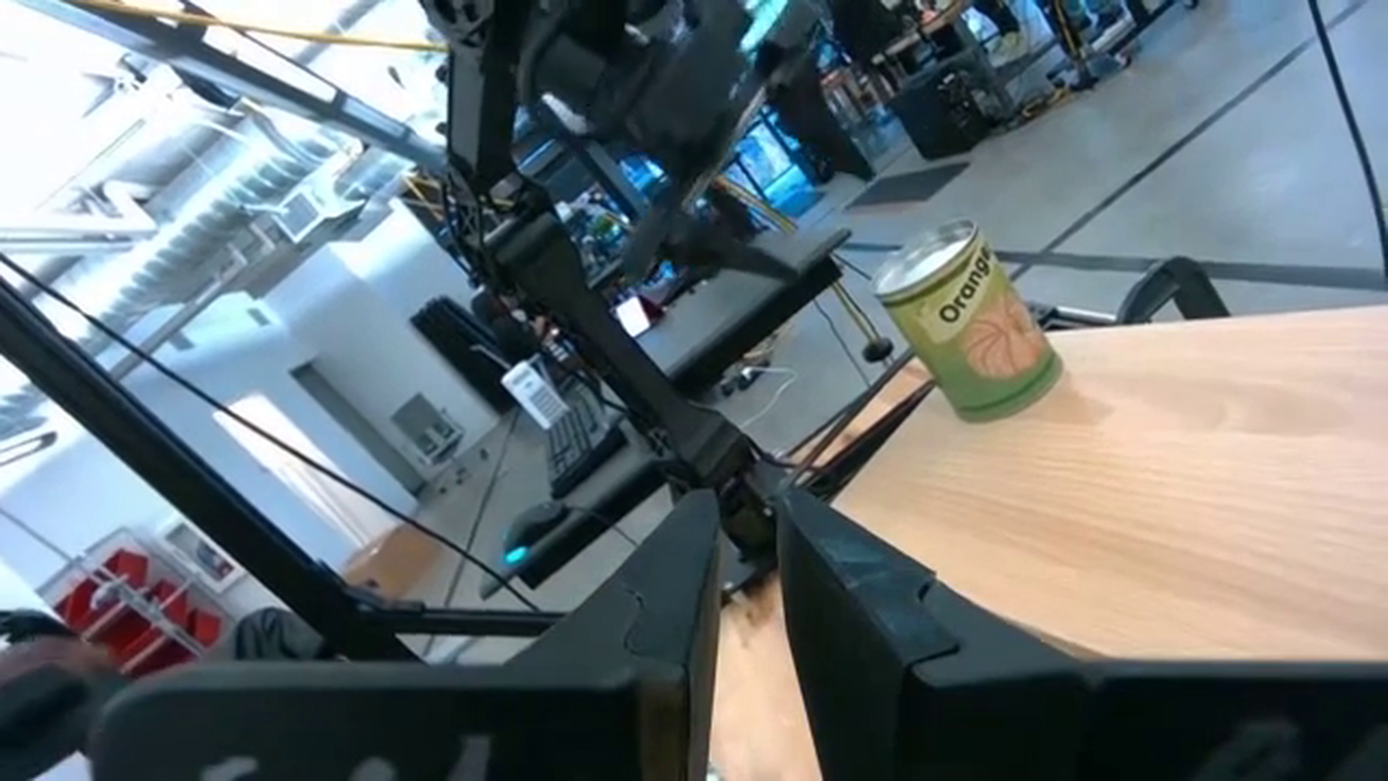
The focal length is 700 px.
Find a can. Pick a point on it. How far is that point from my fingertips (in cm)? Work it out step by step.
Where the fingertips would meet: at (756, 513), depth ≈ 10.9 cm
Can: at (942, 285), depth ≈ 40.0 cm
Ahead = object depth - fingertip depth = 40.0 - 10.9 = 29.1 cm
Right of the fingertips ≈ 13.5 cm
Down from the fingertips ≈ -8.1 cm
Straight-line distance = √(ahead² + right² + down²) = √(29.1² + 13.5² + (-8.1)²) = 33.1 cm
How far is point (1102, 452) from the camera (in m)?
0.331
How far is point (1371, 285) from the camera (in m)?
1.642
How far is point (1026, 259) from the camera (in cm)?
292.6
